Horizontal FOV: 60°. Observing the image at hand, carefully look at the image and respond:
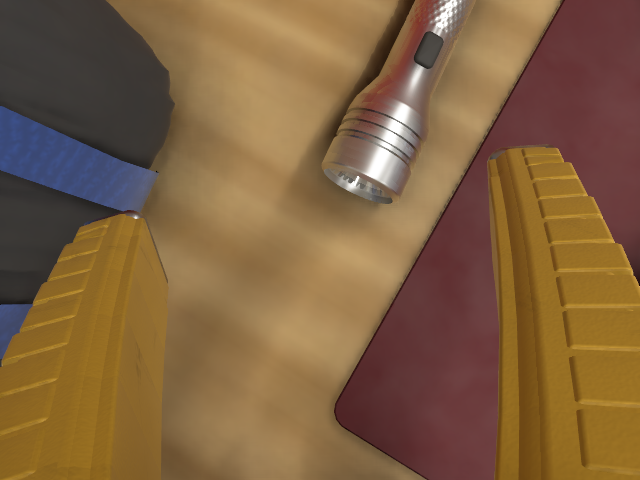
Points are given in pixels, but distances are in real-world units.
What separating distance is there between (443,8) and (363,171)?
0.097 metres

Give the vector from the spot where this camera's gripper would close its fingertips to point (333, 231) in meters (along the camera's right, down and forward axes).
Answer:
(0.008, 0.000, 0.140)

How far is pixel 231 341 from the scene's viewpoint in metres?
0.307

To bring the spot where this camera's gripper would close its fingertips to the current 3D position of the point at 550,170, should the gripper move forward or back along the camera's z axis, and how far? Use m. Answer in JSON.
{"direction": "back", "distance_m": 0.034}

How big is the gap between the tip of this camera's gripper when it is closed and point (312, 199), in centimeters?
14.4

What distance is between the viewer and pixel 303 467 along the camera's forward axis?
0.295 m

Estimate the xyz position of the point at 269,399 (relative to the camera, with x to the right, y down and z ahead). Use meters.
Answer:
(-0.027, 0.087, 0.301)

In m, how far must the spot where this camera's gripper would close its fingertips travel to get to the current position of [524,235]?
0.071

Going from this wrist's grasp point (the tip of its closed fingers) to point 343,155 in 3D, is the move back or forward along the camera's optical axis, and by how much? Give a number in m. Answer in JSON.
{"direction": "forward", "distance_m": 0.101}

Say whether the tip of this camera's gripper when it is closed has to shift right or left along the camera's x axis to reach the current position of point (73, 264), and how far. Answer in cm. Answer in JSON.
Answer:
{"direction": "left", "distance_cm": 6.0}

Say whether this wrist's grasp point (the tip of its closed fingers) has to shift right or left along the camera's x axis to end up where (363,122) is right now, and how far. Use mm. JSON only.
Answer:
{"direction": "right", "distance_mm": 22}

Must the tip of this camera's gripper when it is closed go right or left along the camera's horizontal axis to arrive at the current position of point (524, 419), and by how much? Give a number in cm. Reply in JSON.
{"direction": "right", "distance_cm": 2.7}

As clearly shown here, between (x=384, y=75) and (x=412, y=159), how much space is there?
0.150 feet

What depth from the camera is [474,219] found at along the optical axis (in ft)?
0.972

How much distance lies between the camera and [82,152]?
0.235 meters

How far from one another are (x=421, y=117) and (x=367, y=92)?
0.097ft

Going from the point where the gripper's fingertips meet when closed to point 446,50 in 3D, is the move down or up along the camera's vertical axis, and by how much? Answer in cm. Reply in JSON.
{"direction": "up", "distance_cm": 9.3}

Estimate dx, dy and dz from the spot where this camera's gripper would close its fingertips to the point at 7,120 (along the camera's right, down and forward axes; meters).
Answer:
(-0.112, -0.038, 0.030)

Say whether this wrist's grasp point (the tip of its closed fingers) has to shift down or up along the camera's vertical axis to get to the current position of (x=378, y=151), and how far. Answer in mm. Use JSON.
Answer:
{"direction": "up", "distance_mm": 38}

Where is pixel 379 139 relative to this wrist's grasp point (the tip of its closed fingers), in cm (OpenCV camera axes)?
(2.9, -4.4, 9.9)
